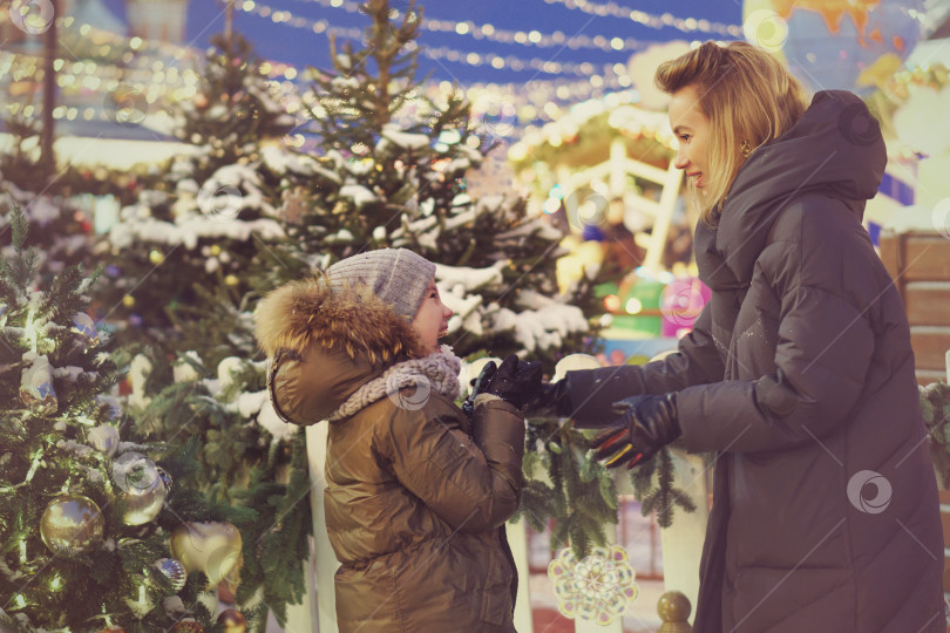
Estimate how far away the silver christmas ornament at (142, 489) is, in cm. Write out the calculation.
Edges: (130, 451), (147, 523)
Real span ≈ 16.2 cm
Span in the image = √((147 - 130)² + (523 - 451)²) = 74 px
Focal length ≈ 940 px
Depth = focal length · real span / span in the image = 940 · 16.2 / 74 = 205.8 cm
